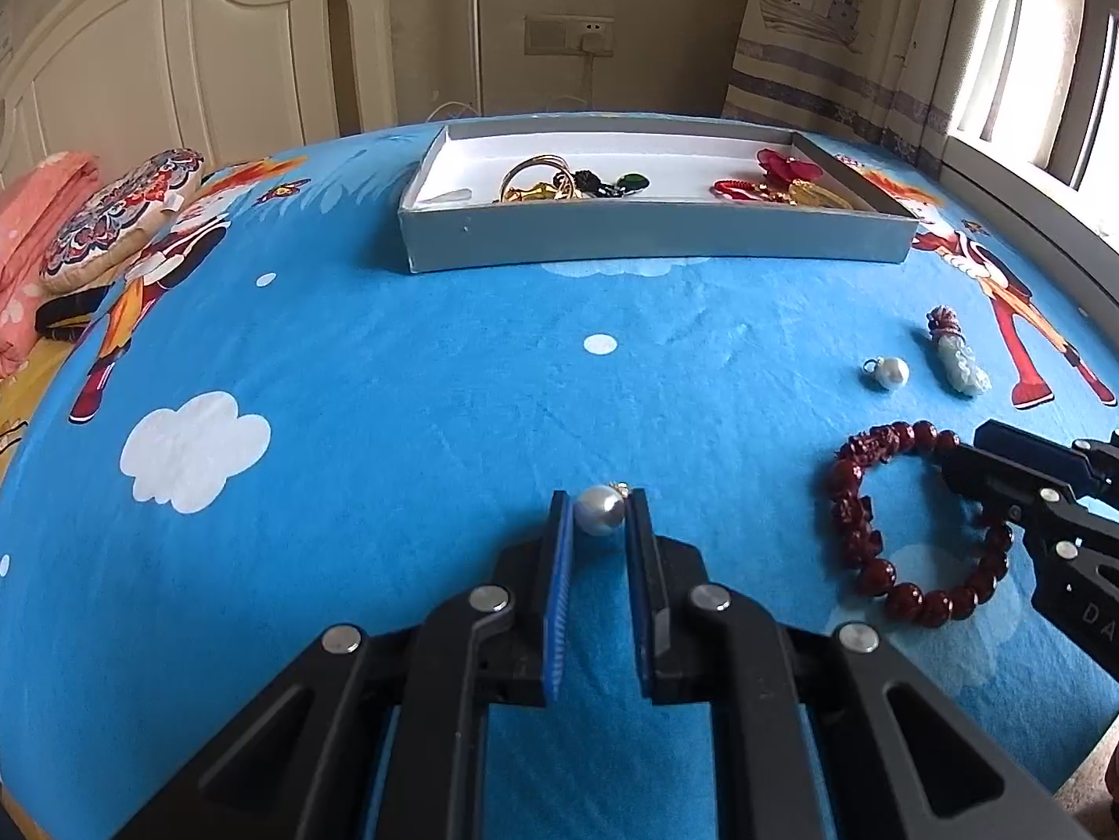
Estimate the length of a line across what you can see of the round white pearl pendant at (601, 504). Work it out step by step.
Real span ≈ 1.4 cm
Edge pixels: (601, 484), (601, 535)
Span in the image = 535 - 484 = 51 px
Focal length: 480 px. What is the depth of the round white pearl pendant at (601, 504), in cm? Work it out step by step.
Depth = focal length · real span / span in the image = 480 · 1.4 / 51 = 13.2 cm
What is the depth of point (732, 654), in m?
0.061
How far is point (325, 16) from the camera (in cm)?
59.7
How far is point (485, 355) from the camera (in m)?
0.181
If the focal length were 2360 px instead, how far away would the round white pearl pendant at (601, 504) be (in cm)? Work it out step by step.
Depth = focal length · real span / span in the image = 2360 · 1.4 / 51 = 64.8 cm
